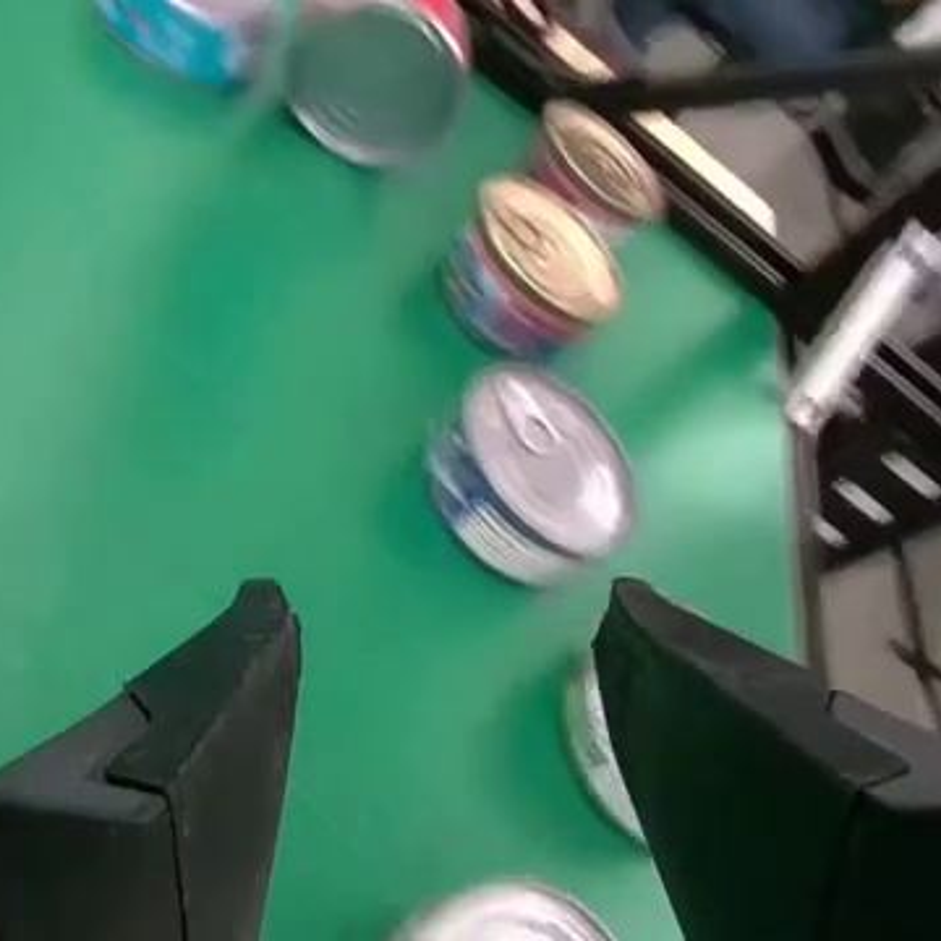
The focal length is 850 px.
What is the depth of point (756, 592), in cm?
42.9
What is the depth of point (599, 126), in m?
0.507
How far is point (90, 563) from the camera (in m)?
0.250
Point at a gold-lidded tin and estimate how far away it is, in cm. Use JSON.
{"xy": [594, 168], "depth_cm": 47.4}
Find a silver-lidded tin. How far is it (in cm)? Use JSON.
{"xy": [594, 780], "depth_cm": 29.8}
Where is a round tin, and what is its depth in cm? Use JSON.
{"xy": [377, 53], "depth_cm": 38.7}
